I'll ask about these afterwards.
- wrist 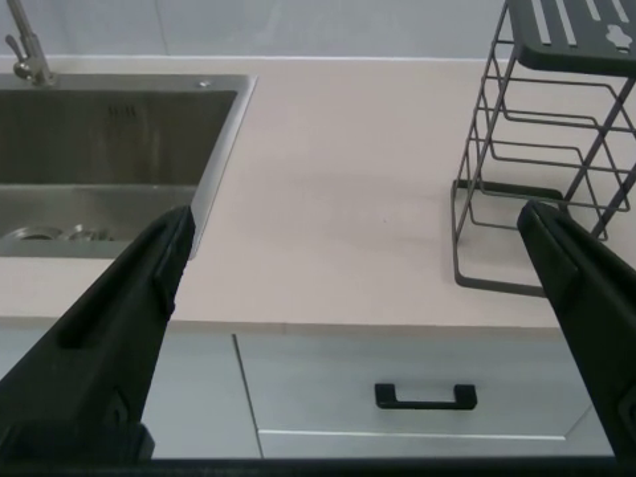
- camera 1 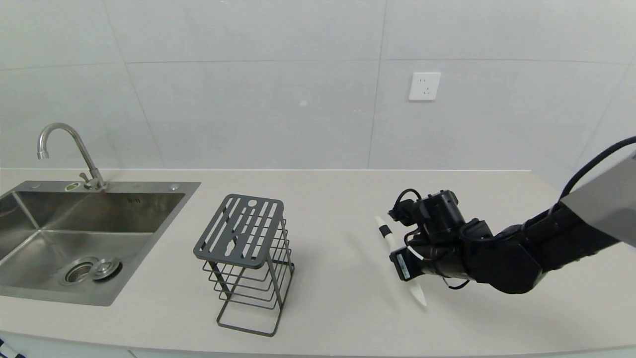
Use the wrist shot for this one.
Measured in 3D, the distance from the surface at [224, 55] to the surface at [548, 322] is 66.0 centimeters.
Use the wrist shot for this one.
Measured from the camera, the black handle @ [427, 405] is 41.8 centimeters away.
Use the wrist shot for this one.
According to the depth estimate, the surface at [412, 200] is 44.0 centimeters from the camera.
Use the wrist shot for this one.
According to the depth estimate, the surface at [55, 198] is 70.1 centimeters from the camera.
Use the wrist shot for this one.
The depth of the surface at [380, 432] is 48.5 centimeters.
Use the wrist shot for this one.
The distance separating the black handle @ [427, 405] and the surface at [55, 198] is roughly 64.0 centimeters.
